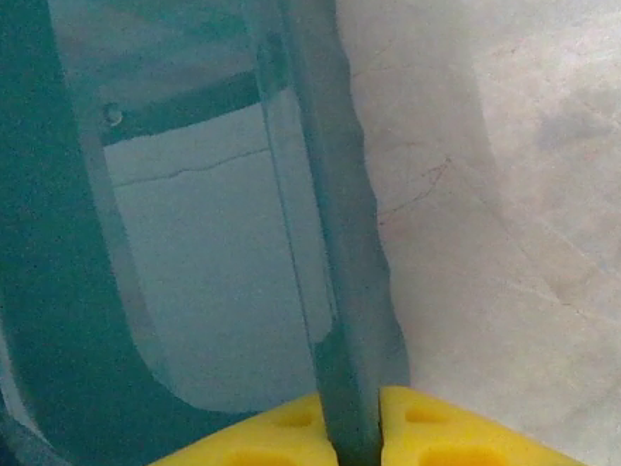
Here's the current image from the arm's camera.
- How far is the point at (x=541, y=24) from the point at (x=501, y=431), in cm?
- 8.3 cm
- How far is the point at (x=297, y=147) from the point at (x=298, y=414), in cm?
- 3.8 cm
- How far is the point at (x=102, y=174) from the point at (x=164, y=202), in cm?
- 2.1 cm
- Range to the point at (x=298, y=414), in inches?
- 3.2 in
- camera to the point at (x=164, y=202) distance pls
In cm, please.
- 14.7 cm
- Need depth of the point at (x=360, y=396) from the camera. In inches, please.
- 2.9 in
